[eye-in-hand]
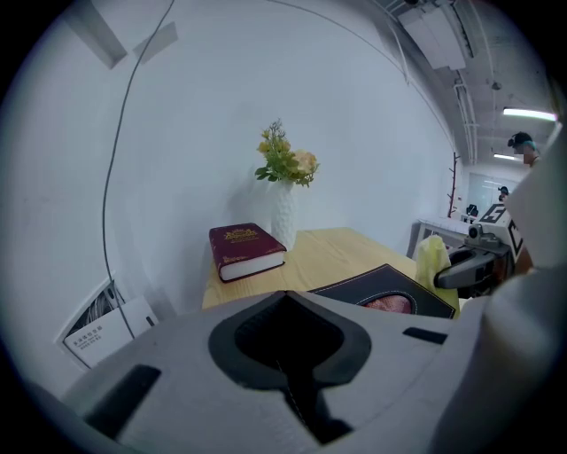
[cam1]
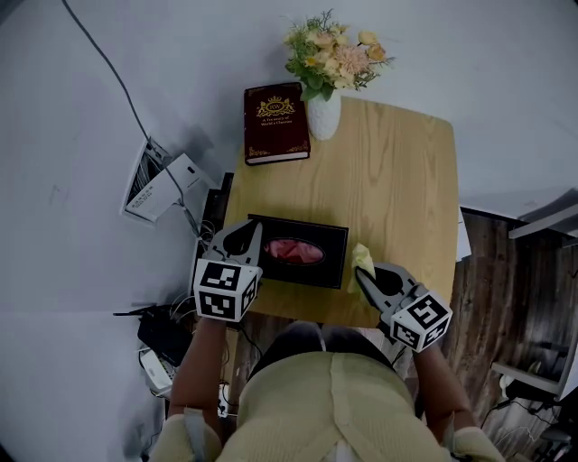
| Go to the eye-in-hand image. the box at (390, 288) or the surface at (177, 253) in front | the box at (390, 288) |
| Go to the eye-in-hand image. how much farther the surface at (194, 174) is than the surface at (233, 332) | 33.0 cm |
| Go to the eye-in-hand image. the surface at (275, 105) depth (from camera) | 39.2 cm |
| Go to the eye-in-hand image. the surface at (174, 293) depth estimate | 44.7 cm |
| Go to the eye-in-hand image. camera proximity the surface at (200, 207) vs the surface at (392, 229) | the surface at (200, 207) |
